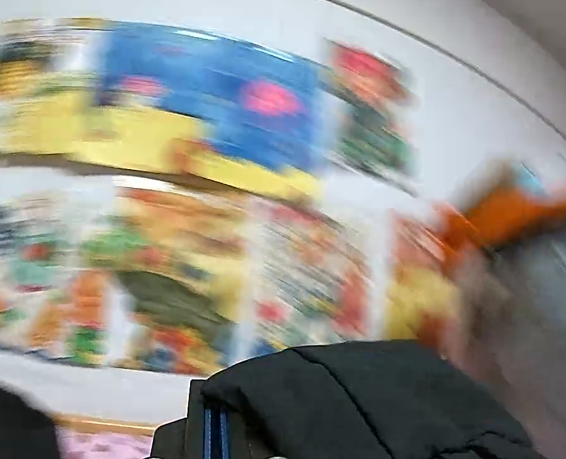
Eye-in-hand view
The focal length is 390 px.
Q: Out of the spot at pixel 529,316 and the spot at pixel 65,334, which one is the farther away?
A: The spot at pixel 65,334 is further.
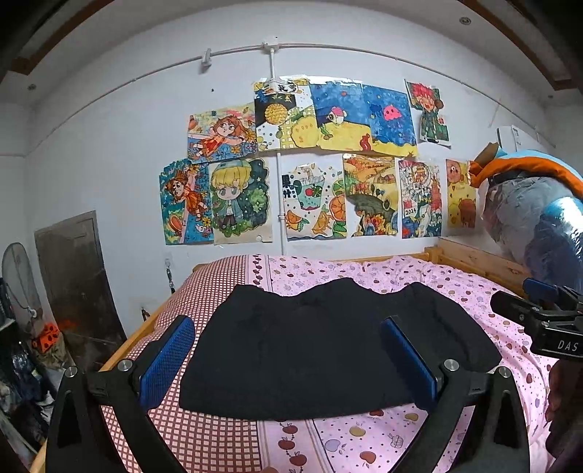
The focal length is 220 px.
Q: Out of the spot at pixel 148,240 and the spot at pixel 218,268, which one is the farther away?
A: The spot at pixel 148,240 is further.
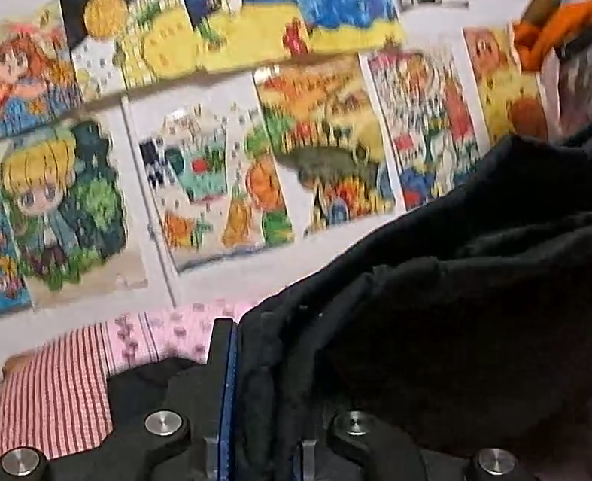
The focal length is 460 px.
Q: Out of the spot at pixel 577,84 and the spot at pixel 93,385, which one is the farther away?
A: The spot at pixel 577,84 is further.
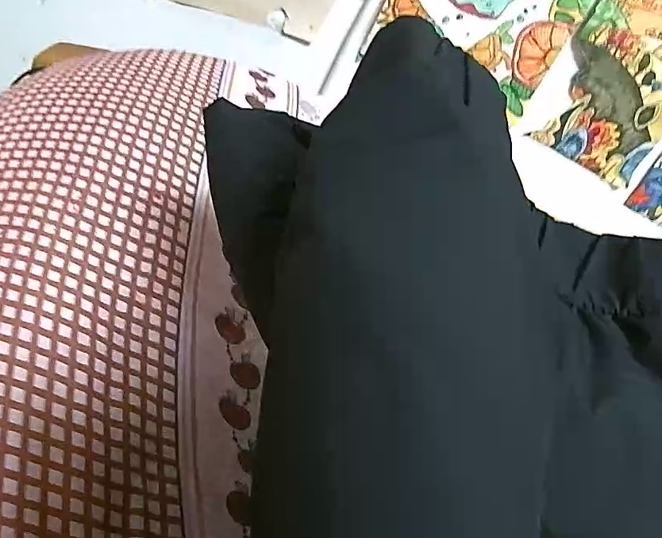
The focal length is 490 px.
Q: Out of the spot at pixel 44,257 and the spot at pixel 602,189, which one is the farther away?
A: The spot at pixel 602,189 is further.
